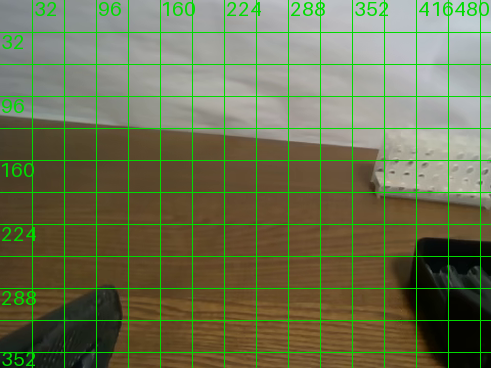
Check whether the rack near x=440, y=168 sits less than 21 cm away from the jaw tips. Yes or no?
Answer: no
